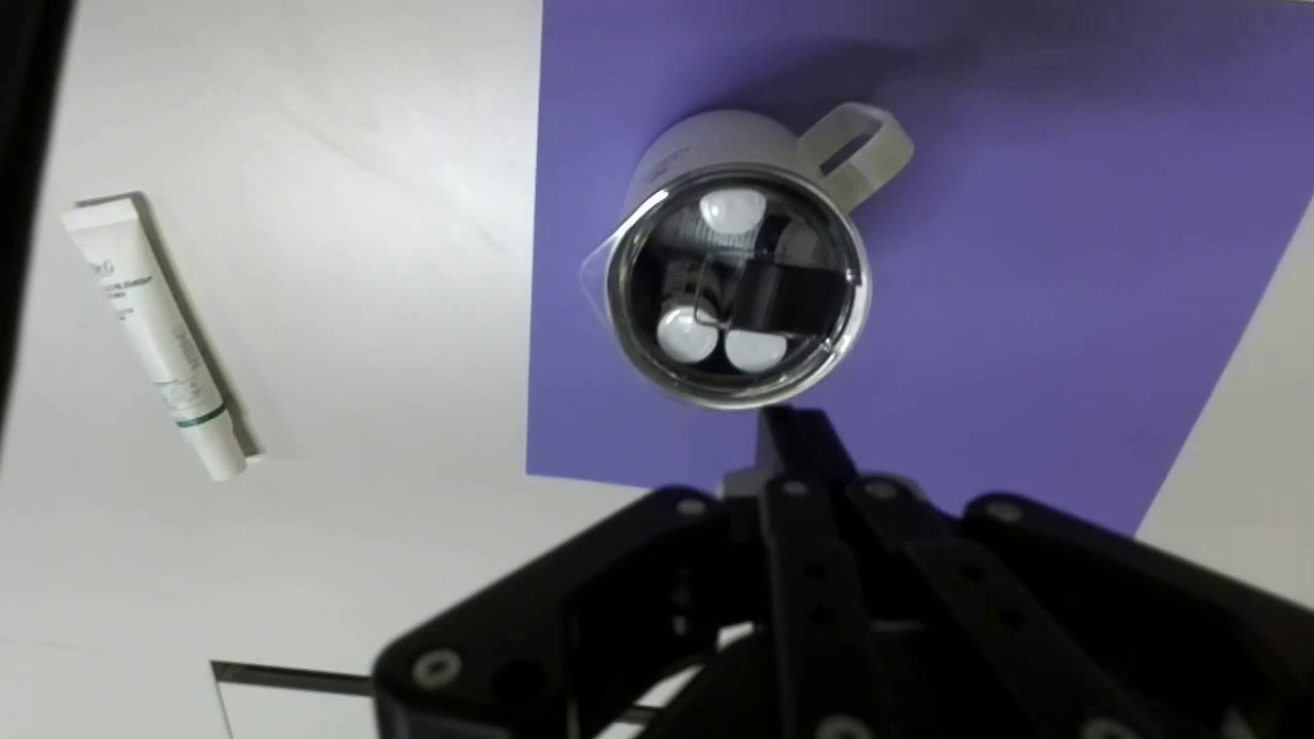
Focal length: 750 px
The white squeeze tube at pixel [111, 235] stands 2.0 cm high.
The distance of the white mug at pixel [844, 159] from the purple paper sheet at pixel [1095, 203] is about 11.8 cm.
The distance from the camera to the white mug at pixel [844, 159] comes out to 29.8 cm.
